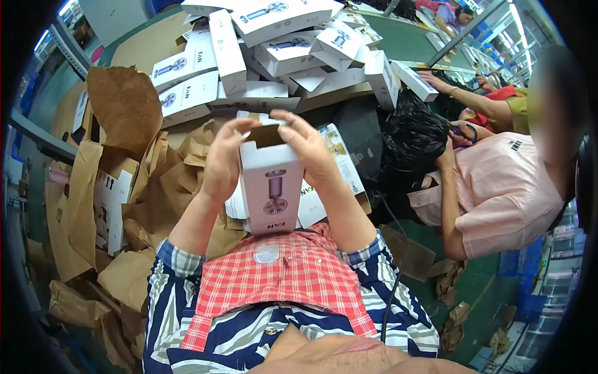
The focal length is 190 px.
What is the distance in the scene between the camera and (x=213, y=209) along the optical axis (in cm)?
25.0

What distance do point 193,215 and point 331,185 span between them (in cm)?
21.7

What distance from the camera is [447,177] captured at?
40.0cm

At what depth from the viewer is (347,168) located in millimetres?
470

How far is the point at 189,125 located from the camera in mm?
478

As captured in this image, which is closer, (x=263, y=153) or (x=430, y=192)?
(x=263, y=153)

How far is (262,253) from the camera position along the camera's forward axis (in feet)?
1.020

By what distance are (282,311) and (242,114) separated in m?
0.419

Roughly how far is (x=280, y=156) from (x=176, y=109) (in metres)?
0.350

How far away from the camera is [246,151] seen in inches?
9.83

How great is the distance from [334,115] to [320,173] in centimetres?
37.7

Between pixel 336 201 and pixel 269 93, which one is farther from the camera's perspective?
pixel 269 93

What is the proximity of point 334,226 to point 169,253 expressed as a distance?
293 mm

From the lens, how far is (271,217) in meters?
0.372

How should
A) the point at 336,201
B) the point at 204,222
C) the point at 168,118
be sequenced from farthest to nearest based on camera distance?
the point at 168,118
the point at 336,201
the point at 204,222

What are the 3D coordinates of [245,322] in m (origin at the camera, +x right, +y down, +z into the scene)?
(-0.062, 0.159, 0.176)

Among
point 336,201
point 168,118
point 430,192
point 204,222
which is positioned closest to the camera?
point 204,222

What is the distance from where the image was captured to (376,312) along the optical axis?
184 mm

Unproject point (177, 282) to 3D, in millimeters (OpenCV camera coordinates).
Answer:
(-195, 156, 235)

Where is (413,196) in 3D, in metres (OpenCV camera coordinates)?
(0.377, 0.036, 0.555)

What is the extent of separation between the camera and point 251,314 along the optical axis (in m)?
0.190

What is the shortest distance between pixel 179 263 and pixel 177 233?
49 mm
